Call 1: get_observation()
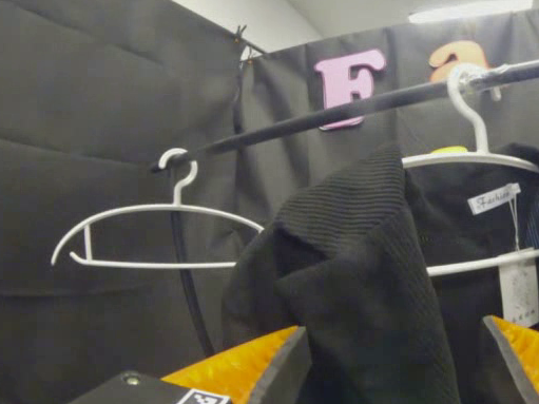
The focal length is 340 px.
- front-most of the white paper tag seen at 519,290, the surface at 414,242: surface at 414,242
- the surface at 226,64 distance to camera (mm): 1422
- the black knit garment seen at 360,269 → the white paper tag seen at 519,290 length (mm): 182
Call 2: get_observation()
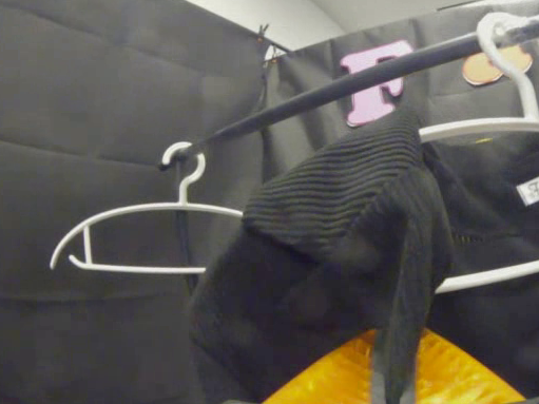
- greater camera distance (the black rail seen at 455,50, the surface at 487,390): black rail seen at 455,50
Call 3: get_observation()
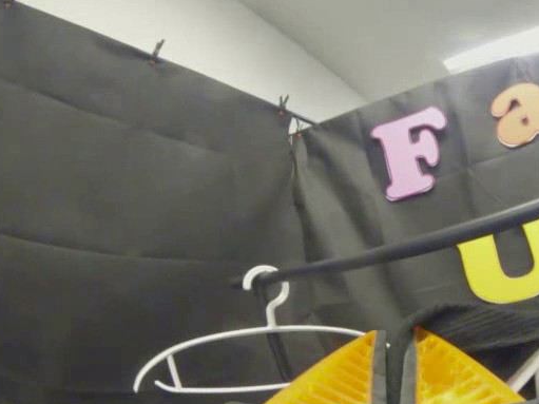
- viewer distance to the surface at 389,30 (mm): 2252
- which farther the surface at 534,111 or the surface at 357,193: surface at 357,193
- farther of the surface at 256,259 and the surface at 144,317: surface at 256,259
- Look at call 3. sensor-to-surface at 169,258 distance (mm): 908
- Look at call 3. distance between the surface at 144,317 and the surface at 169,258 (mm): 207
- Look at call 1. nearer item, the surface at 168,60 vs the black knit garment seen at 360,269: black knit garment seen at 360,269
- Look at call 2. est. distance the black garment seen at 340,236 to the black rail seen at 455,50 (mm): 206
